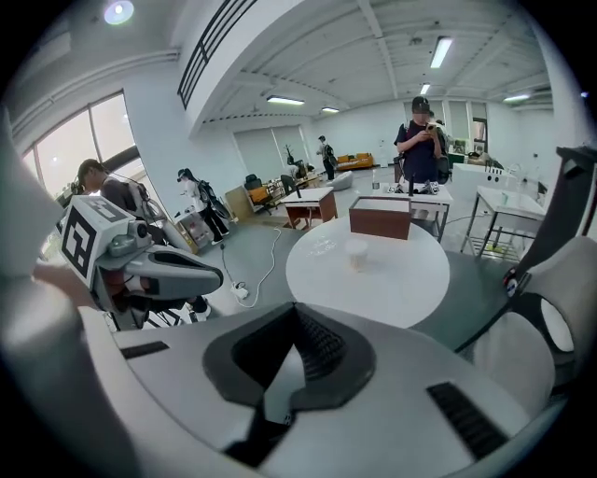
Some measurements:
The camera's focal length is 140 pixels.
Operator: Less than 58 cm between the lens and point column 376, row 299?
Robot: yes
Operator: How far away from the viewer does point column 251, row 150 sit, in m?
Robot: About 3.928 m from the camera.
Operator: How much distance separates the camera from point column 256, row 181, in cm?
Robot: Close to 391.4 cm.
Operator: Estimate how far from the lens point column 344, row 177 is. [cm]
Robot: Looks like 371.8 cm.
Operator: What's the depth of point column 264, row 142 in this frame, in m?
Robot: Depth: 4.216 m.
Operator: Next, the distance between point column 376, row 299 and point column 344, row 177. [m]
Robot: Close to 4.055 m.
